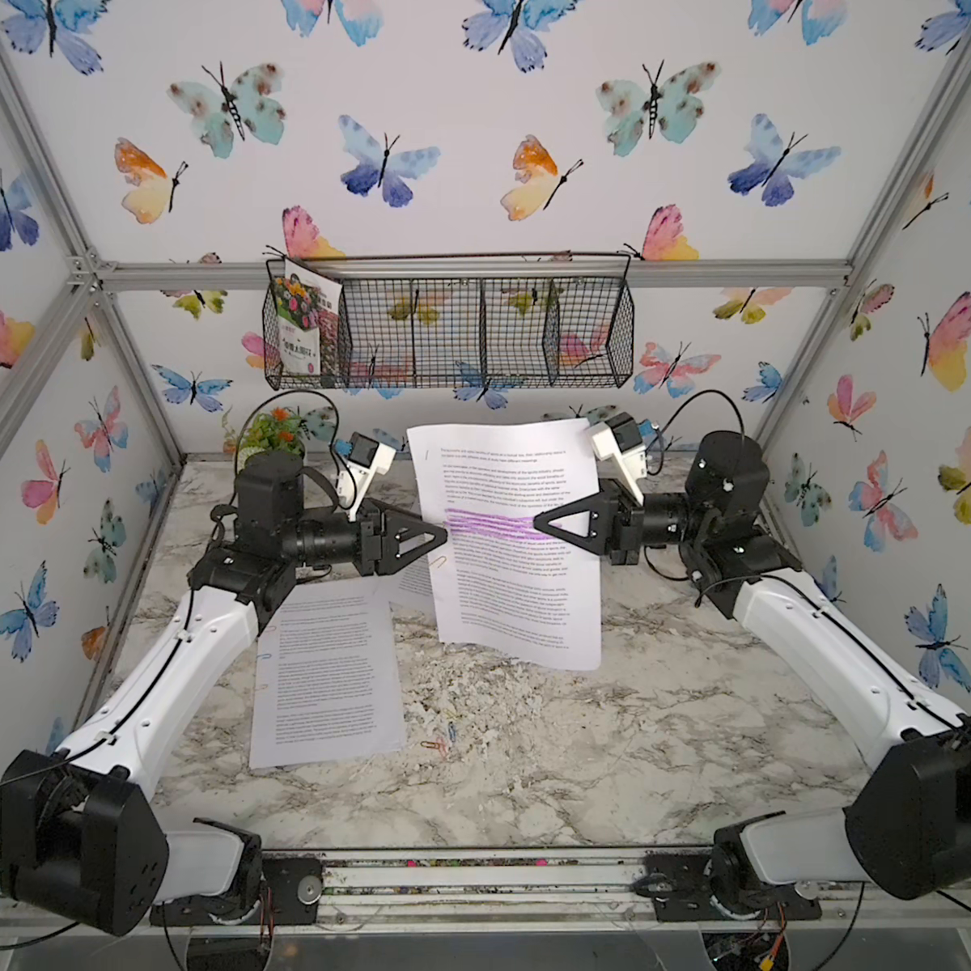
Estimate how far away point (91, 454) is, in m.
1.008
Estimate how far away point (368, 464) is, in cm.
65.4
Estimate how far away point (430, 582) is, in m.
0.765
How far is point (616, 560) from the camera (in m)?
0.627
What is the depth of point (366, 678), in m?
0.934
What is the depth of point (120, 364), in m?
1.059
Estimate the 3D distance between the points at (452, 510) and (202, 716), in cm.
51.1
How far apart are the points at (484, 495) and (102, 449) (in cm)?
72.6
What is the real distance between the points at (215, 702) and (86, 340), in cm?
61.3
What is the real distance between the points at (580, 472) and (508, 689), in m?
0.421
